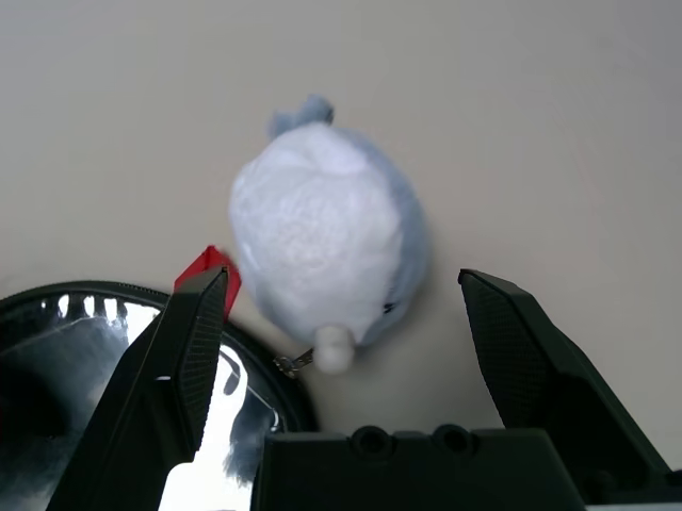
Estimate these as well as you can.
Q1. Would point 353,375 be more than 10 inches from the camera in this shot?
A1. No.

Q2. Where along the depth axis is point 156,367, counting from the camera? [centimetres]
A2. 8.2 centimetres from the camera.

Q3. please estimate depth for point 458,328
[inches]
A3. Somewhere near 7.8 inches.

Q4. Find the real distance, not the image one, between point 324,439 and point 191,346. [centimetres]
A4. Approximately 4.0 centimetres.

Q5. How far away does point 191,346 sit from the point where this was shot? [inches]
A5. 3.5 inches or so.

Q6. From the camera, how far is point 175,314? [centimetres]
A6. 9.7 centimetres, roughly.

